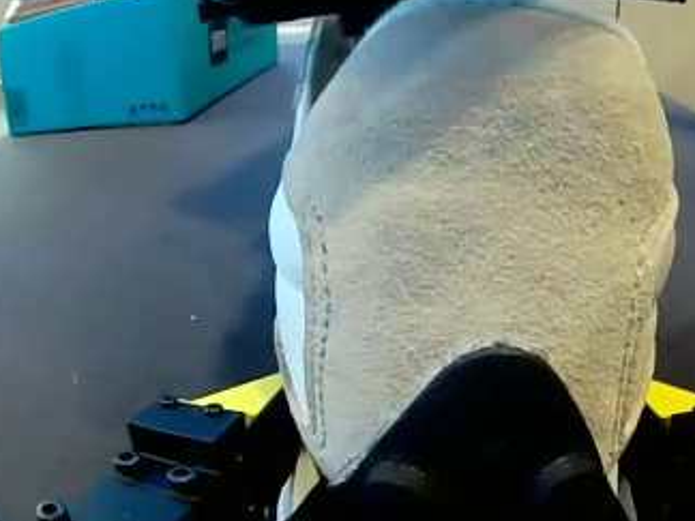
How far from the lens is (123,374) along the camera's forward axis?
0.522 ft

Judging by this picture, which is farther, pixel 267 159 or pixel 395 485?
pixel 267 159

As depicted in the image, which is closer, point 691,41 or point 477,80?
point 477,80

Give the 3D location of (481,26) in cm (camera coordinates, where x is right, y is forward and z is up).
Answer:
(1.9, 5.9, 3.5)

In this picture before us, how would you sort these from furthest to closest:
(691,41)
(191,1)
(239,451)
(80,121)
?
(691,41) > (80,121) > (191,1) > (239,451)

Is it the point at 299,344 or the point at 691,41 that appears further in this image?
the point at 691,41

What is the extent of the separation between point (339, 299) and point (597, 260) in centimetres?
4.1

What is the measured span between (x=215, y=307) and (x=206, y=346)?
0.024 metres

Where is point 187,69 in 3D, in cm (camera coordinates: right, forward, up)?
(-17.7, 42.6, 18.8)

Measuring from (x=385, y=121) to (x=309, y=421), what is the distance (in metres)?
0.052

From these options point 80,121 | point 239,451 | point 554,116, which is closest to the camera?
point 554,116

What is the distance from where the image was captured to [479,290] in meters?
0.063

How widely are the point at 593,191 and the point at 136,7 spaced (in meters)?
0.467

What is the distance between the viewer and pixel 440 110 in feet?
0.206

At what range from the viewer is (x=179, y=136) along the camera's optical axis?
0.404m

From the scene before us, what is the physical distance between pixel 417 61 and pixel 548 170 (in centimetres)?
2.6

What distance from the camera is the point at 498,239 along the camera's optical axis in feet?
0.203

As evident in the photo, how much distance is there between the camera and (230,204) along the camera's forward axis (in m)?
0.275

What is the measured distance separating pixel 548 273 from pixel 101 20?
19.65 inches

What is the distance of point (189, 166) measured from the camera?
1.099ft

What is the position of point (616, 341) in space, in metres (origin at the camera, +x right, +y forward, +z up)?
(0.043, 0.064, -0.015)

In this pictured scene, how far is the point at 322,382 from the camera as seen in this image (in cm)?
7.5

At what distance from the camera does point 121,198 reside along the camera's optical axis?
0.292m
